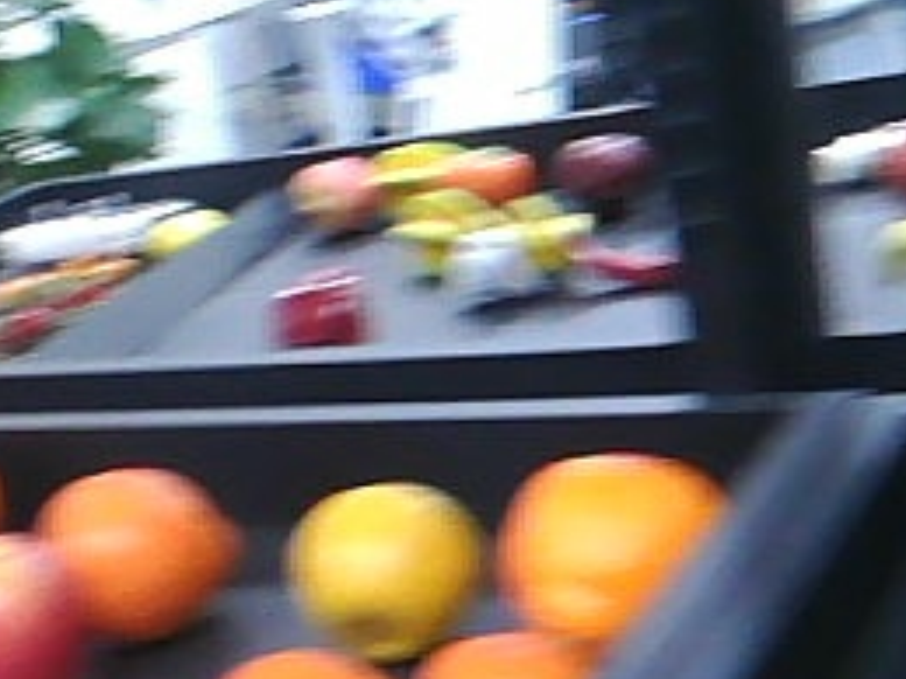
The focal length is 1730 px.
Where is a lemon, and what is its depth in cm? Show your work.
Position in the image: (386, 561)
Opposite edges: (321, 630), (452, 498)
Apparent size = √((452 − 321)² + (630 − 498)²) = 186 px
Actual size ≈ 8.7 cm
Depth = focal length × actual size / apparent size = 1730 × 8.7 / 186 = 80.9 cm
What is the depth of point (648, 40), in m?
0.814
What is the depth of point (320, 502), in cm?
100.2
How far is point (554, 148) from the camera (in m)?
1.680
